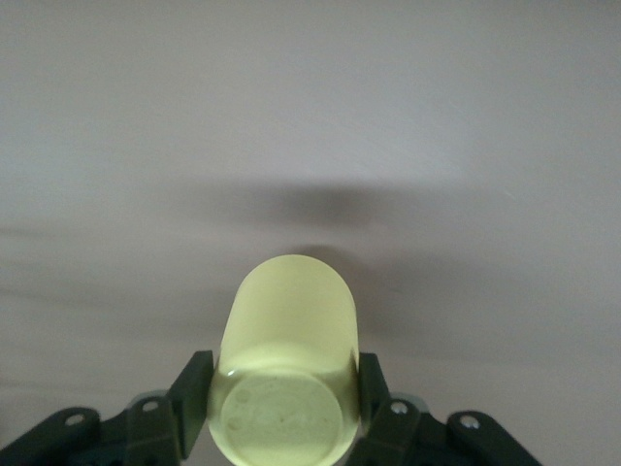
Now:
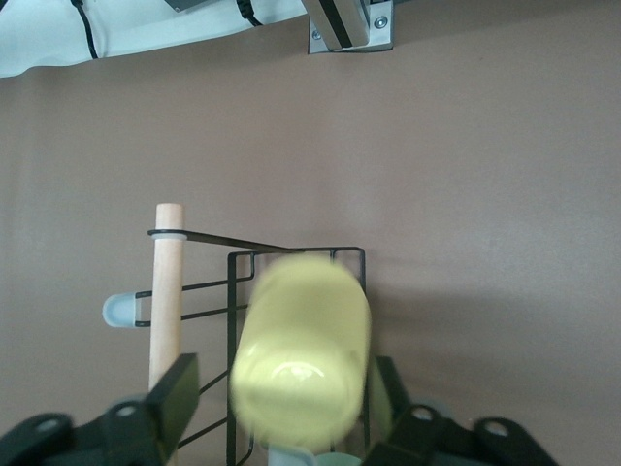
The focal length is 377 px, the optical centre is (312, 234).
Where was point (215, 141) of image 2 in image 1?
out of view
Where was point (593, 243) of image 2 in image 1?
[129, 217]
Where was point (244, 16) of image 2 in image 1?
out of view
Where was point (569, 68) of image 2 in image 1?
[108, 27]
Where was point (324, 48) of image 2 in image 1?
out of view
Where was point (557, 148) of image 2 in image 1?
[100, 117]
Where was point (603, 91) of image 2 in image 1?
[137, 60]
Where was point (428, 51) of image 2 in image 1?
out of view
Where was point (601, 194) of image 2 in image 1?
[135, 169]
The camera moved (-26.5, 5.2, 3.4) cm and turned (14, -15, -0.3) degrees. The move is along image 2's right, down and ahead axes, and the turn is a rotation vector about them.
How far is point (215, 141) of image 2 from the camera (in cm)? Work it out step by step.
Match in image 1: out of view, so can't triangulate
Depth ≈ 39.1 cm
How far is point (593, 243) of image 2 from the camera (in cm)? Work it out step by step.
Match in image 1: (129, 217)
Lens distortion: small
Without the rotation = (129, 217) rotated by (-14, 15, 0.3) degrees = (238, 307)
Parallax in x = 238 − 593 = -355 px
Pixels from centre = 238 − 312 = -74 px
Depth = (focal length × move right − pixels from centre × move ahead) / parallax = (377 × (-26.5) − (-74) × 3.4) / (-355) = (-9990.5 − (-251.6)) / (-355) = -9738.9 / (-355) = 27.4 cm
